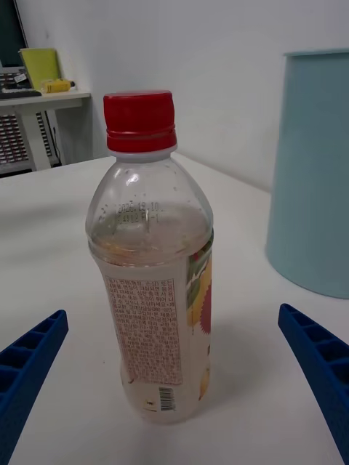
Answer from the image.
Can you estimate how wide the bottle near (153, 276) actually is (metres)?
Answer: Roughly 0.060 m.
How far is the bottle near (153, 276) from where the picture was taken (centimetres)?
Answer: That's 13.2 cm.
